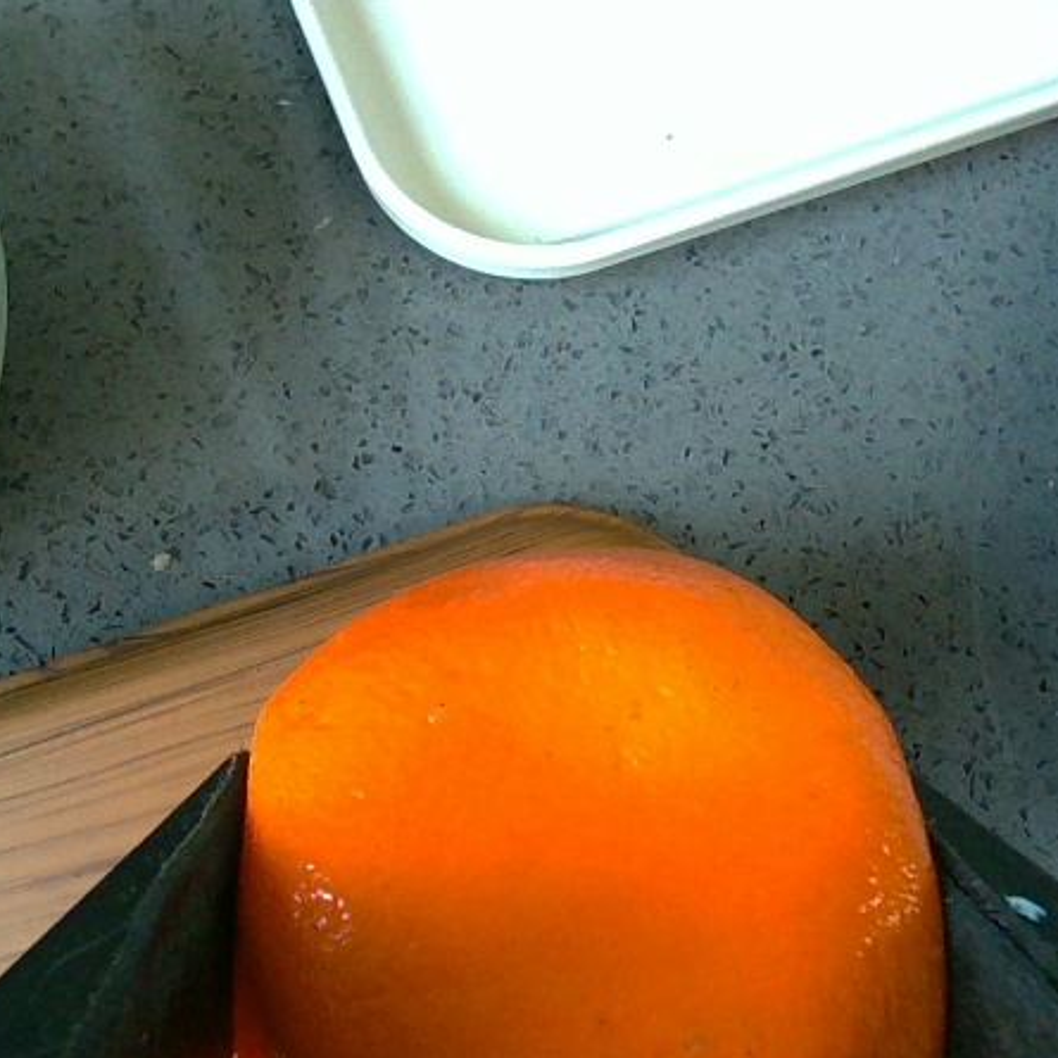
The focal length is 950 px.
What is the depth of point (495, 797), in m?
0.079
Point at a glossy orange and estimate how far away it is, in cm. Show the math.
Location: (590, 880)
Endpoints: (246, 845), (926, 845)
Apparent size = 926 - 246 = 680 px
True size: about 5.8 cm
Depth = focal length * true size / apparent size = 950 * 5.8 / 680 = 8.1 cm
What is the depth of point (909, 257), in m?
0.174
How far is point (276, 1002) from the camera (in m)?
0.079
